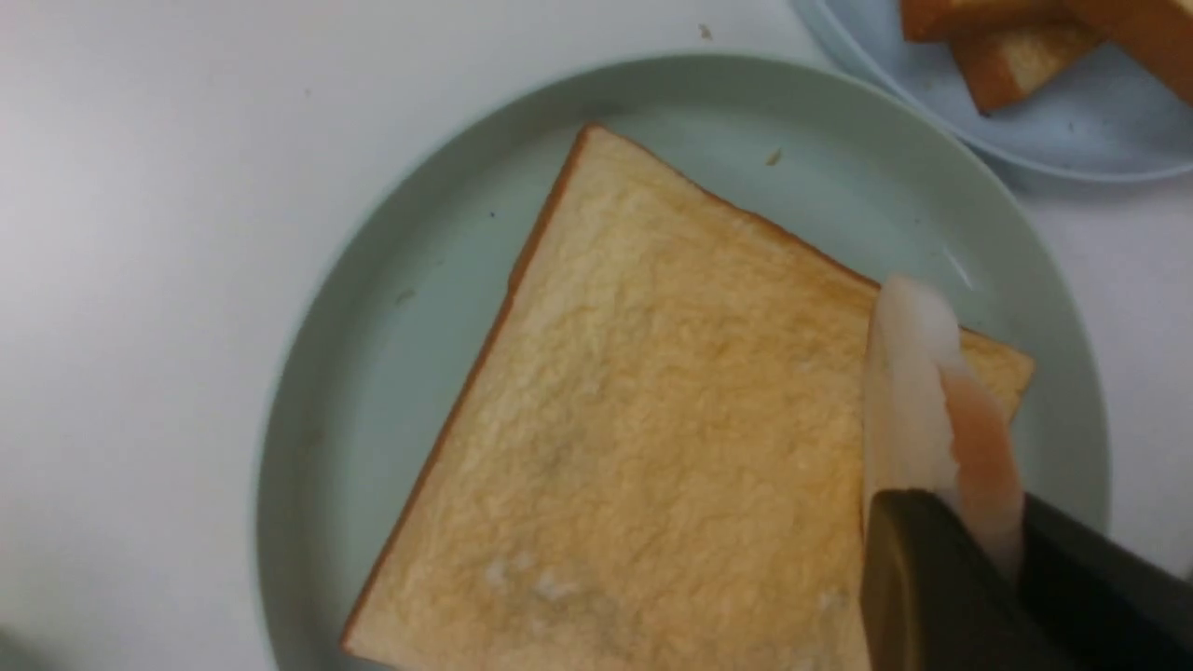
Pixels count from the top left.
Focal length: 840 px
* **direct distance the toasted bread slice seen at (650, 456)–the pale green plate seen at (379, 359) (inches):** 2.3
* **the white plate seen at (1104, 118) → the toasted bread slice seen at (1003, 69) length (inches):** 1.7
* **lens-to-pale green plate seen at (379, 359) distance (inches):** 6.9
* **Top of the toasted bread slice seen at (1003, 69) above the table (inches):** 0.9
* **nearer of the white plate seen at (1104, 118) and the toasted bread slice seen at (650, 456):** toasted bread slice
